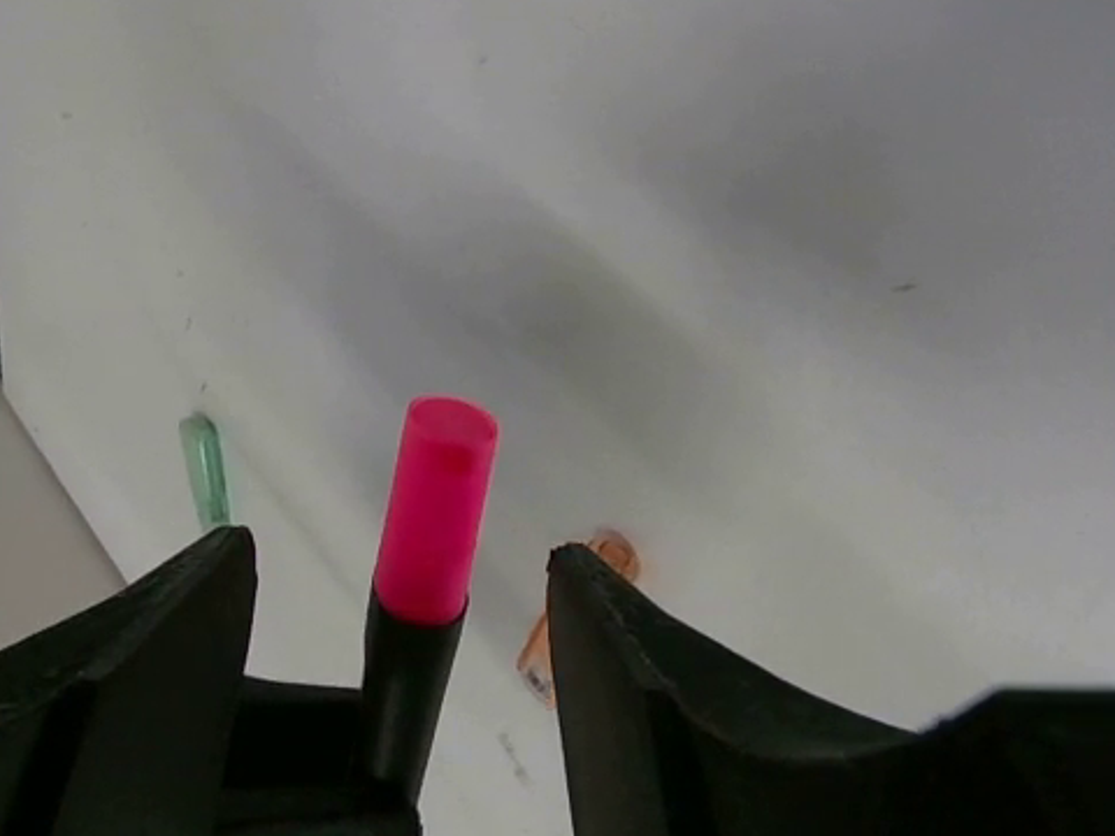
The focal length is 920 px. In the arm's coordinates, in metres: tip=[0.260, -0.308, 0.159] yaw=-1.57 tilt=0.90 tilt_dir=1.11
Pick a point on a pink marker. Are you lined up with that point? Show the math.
Pink marker: at (447, 453)
Going straight down, the gripper lands at: (425, 544)
Gap right in the picture ≈ -0.001 m
Gap up in the picture ≈ 0.015 m
Picture right, in the arm's axes = (cos(yaw), sin(yaw)) = (cos(-1.57), sin(-1.57)) = (0.001, -1.000)
Picture up, in the arm's axes = (-sin(yaw), cos(yaw)) = (1.000, 0.001)
Move = gap right × picture right + gap up × picture up = -0.001 × (0.001, -1.000) + 0.015 × (1.000, 0.001) = (0.015, 0.001) m
New position = tip + move = (0.260, -0.308) + (0.015, 0.001) = (0.275, -0.307) m
Distance to move = √(0.015² + 0.001²) = 0.015 m
Lined up (within 0.02 m)? 0.015 < 0.02, so yes
